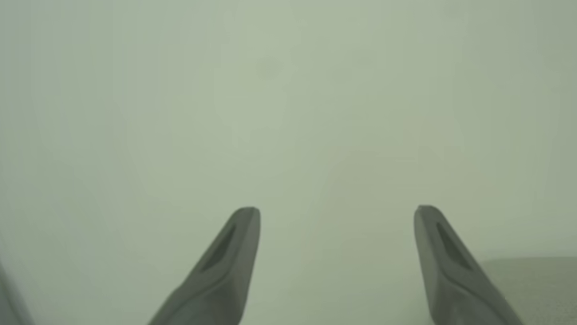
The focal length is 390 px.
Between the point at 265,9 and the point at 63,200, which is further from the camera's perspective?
the point at 63,200

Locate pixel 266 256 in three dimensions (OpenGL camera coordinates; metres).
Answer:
(-0.036, -0.156, -0.646)

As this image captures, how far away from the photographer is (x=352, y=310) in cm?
62.4

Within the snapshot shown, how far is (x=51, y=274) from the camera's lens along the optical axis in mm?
801

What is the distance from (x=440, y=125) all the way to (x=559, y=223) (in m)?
0.221

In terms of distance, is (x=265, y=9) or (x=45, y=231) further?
(x=45, y=231)

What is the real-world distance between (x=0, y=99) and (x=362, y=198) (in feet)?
2.036

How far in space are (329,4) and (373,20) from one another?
5.9 centimetres

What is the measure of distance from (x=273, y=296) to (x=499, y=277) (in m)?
0.383

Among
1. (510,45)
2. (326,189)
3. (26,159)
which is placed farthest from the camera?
(26,159)

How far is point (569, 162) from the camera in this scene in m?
0.459

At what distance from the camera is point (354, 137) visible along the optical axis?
547 millimetres

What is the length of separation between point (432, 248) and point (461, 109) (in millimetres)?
455

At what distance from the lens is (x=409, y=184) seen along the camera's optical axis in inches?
21.18

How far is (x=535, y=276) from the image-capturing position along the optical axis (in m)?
0.407

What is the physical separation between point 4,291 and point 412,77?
34.49 inches

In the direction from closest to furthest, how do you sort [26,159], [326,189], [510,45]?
[510,45] < [326,189] < [26,159]

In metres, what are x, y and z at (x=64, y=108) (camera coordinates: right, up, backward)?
(-0.351, 0.084, -0.684)

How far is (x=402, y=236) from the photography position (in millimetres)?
561

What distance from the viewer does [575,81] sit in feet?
1.430

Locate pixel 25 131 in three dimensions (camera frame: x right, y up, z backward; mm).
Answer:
(-434, 49, -720)

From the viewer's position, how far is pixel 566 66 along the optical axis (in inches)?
17.17
